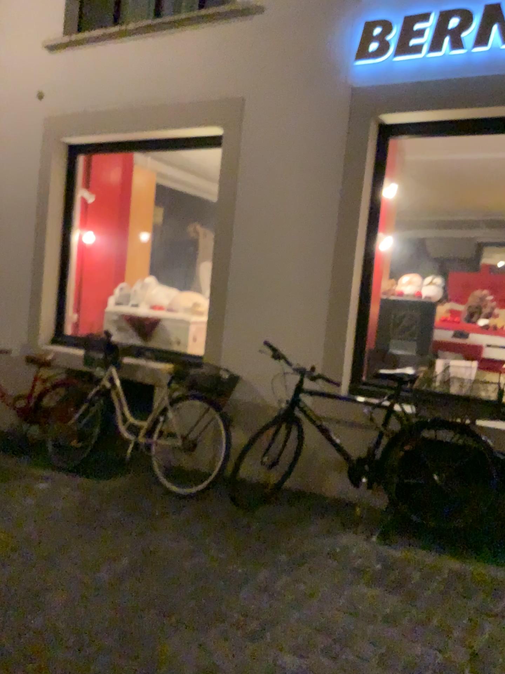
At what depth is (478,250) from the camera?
3715mm

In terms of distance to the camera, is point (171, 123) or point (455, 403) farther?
point (171, 123)

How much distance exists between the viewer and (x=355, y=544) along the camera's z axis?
3.26 metres

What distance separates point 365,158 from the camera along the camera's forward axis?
379cm

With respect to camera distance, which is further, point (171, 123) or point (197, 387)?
point (171, 123)

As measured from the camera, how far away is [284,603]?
262 centimetres

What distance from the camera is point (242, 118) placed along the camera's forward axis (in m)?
4.28

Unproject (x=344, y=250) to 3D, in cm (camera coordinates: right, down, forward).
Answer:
(64, -55, 388)

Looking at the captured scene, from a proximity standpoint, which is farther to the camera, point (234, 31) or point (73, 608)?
point (234, 31)

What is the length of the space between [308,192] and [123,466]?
264 cm

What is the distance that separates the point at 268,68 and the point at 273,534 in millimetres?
3255

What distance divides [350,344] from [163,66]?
2.79 m

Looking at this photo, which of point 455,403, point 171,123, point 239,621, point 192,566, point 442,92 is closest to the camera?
point 239,621

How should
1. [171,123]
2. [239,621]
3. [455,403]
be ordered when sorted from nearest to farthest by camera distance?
[239,621] < [455,403] < [171,123]

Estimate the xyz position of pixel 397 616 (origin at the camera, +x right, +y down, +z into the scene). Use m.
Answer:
(0.65, 1.28, 2.52)

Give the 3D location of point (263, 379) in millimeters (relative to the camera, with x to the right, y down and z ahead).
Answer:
(85, 366, 4176)

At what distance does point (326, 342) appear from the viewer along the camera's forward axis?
3984 millimetres

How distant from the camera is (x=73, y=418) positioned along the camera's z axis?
4.56 metres

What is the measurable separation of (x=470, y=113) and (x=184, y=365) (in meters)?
2.69

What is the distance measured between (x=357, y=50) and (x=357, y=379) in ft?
7.33

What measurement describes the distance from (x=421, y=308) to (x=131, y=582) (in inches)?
98.2

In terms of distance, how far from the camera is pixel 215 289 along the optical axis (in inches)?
172

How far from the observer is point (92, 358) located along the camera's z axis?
15.5 ft
